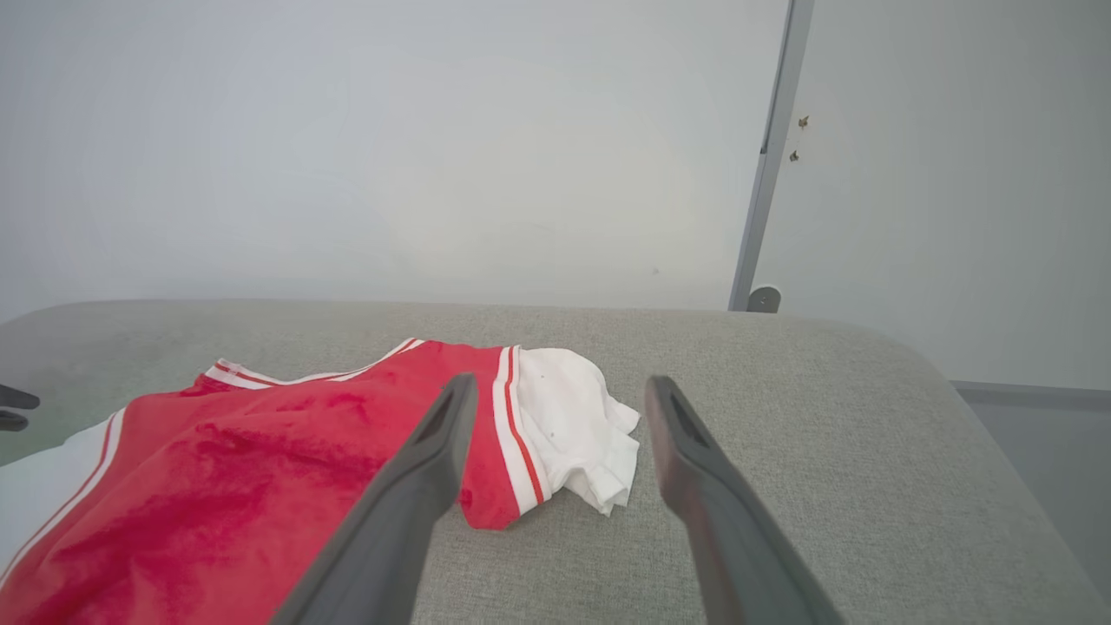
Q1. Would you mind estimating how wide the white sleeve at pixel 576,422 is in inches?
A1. approx. 2.6 inches

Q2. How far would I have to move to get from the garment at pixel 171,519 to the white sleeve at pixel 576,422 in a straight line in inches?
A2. approx. 9.1 inches

